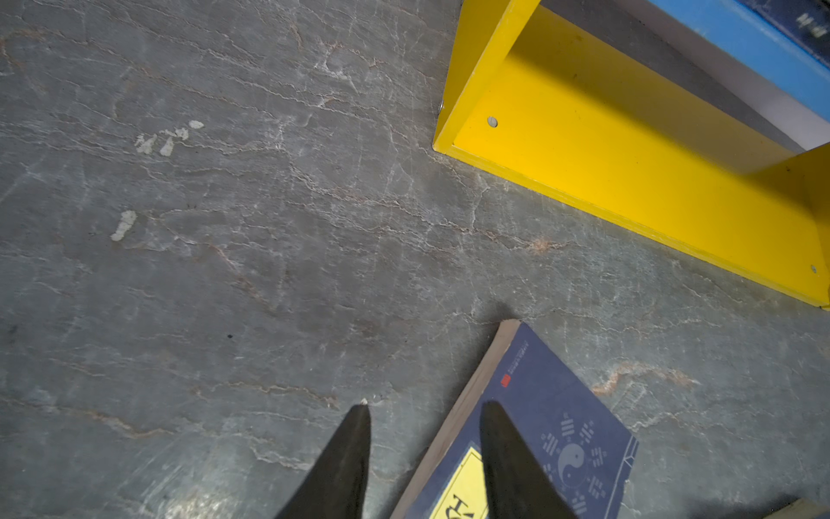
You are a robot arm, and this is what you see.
Tell me the along-axis distance from the gripper's tips to the yin-yang emblem at (x=572, y=460). [metres]
Answer:
Estimated 0.052 metres.
Using the camera on the wrist, should the hand be nudged up or down to point right at the yin-yang emblem at (x=572, y=460)?
Answer:
Down, in its own frame.
Does reaching the yin-yang emblem at (x=572, y=460) mean moving the hand left or right?
Answer:
Right, that's it.
